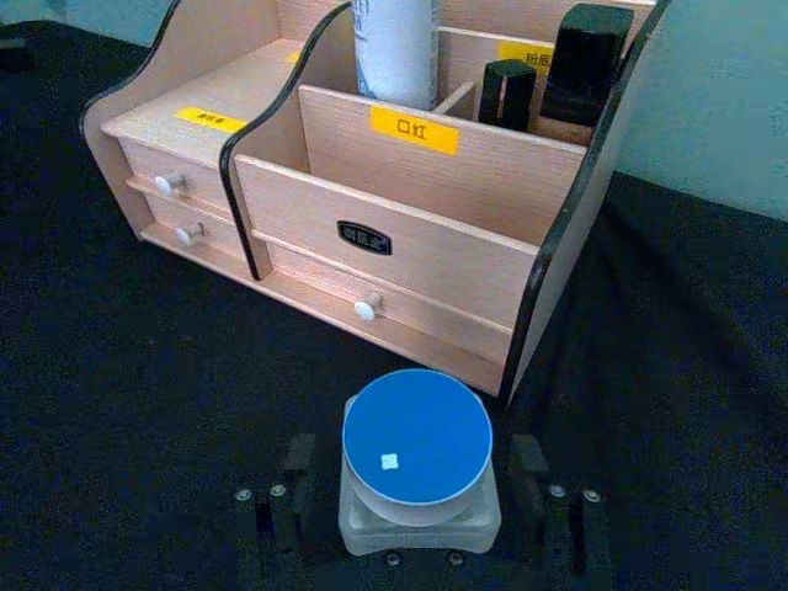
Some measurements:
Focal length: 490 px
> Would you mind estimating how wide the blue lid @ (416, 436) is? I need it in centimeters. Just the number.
5.1
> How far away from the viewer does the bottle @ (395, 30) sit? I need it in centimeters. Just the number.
23.4
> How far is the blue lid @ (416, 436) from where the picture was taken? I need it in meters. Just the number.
0.167
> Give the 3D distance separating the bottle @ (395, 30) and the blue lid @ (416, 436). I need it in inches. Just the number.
7.5
